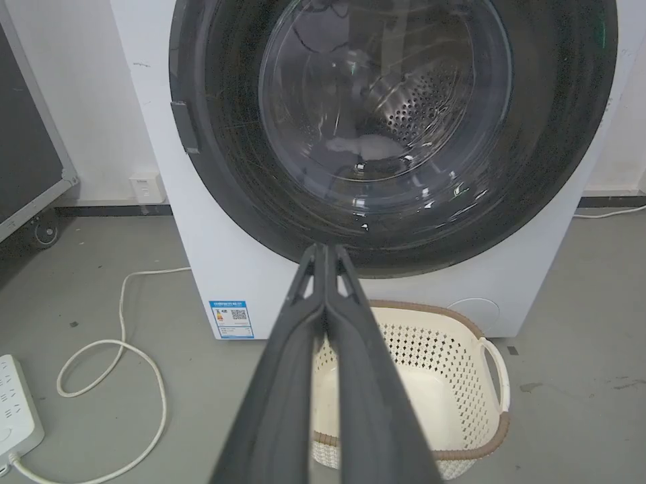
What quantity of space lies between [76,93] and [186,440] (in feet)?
3.282

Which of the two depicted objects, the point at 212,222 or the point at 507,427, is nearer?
the point at 507,427

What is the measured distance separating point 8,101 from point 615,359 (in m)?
1.571

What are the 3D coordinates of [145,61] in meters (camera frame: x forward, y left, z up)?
(0.382, 0.211, 0.214)

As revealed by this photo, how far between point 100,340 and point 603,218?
1.468 m

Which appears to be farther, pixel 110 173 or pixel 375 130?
pixel 110 173

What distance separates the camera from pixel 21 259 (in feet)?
3.332

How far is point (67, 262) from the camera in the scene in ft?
3.261

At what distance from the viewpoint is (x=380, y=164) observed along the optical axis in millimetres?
481

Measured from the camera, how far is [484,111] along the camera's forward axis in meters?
0.420

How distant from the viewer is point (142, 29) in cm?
36.2

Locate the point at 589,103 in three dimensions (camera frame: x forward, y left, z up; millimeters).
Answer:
(345, -297, 154)

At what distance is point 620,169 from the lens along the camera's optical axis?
3.274 feet

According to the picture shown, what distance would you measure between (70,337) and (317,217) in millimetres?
683

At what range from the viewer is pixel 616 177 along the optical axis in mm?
1014

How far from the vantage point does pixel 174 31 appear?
0.343m

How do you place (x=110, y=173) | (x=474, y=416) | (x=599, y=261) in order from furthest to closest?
(x=110, y=173) > (x=599, y=261) > (x=474, y=416)

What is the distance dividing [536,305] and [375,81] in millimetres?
655

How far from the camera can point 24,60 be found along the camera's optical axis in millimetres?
882

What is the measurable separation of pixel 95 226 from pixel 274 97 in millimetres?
1045

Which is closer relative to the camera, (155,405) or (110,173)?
(155,405)

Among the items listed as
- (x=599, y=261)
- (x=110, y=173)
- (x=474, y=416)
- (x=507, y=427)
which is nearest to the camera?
(x=507, y=427)

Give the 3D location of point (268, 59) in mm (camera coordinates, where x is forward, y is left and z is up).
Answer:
(392, 66, 221)
